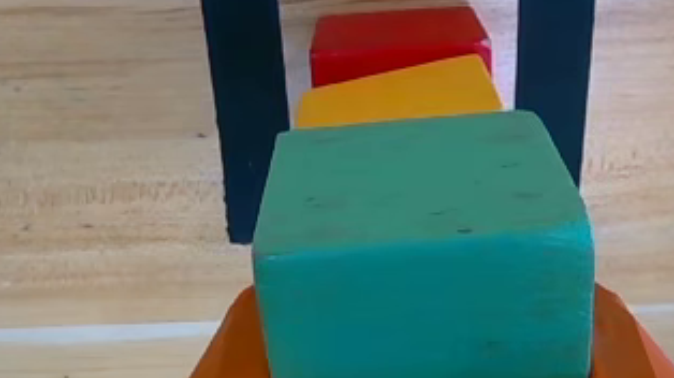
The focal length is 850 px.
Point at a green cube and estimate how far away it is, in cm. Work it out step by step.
Position in the image: (419, 303)
Edges: (262, 320), (594, 293)
Span in the image = √((594 − 262)² + (320 − 293)²) = 333 px
Real span ≈ 4.2 cm
Depth = focal length × real span / span in the image = 850 × 4.2 / 333 = 10.7 cm
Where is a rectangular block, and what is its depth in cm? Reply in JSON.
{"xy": [402, 44], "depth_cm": 18.9}
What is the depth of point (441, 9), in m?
0.22
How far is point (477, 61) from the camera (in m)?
0.18
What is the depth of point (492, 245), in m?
0.10
